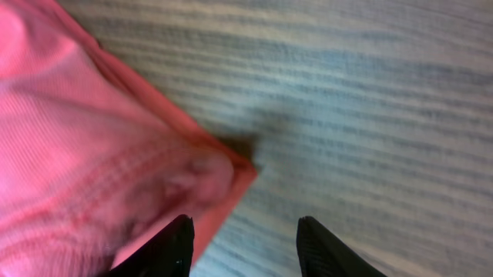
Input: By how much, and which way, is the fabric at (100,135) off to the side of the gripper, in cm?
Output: left by 8 cm
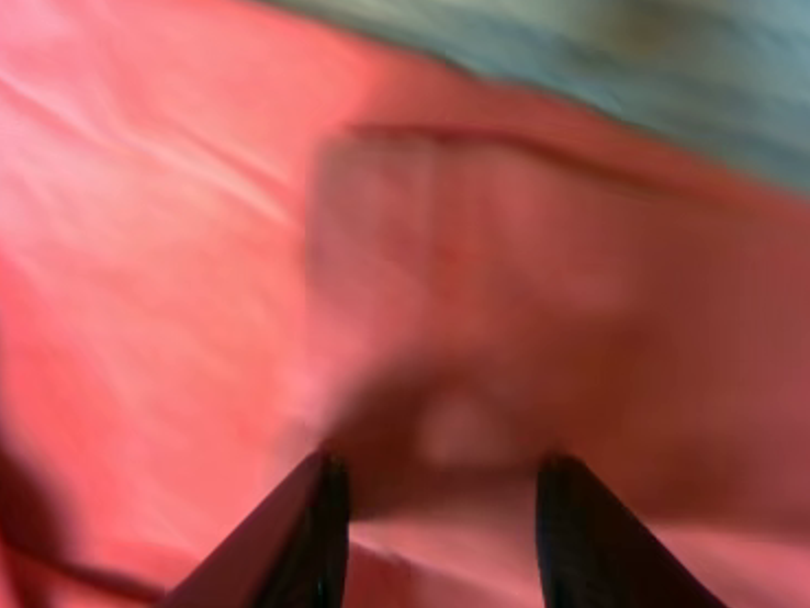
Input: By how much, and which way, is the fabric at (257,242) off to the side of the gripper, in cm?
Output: left by 3 cm
